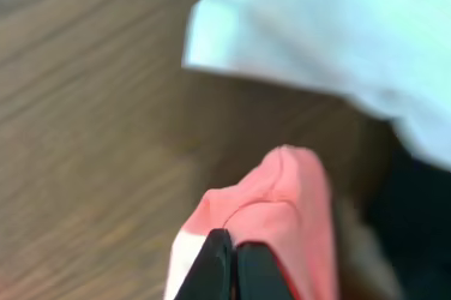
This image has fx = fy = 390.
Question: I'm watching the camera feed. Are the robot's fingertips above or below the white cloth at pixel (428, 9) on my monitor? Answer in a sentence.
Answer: The robot's fingertips appear below the white cloth at pixel (428, 9) in the picture.

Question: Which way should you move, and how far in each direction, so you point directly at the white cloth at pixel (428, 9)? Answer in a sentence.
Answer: Along its own axes, the gripper should go toward the white cloth at pixel (428, 9) by 61mm to the right and 51mm up.

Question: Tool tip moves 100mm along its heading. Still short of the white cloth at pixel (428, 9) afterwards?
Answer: no

